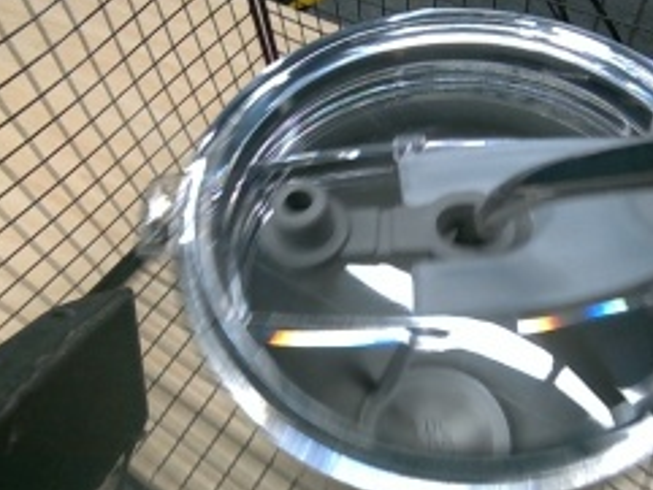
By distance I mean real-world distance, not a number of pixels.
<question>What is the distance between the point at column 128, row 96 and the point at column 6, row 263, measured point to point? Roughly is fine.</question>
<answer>5 in</answer>
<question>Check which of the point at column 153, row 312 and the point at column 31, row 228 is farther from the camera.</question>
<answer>the point at column 31, row 228</answer>
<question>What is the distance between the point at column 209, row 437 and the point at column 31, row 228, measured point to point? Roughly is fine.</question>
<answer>6 in</answer>
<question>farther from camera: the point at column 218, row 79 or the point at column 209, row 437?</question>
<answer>the point at column 218, row 79</answer>
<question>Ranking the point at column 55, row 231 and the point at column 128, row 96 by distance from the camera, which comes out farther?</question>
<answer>the point at column 128, row 96</answer>
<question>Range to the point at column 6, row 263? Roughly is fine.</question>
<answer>12 in</answer>
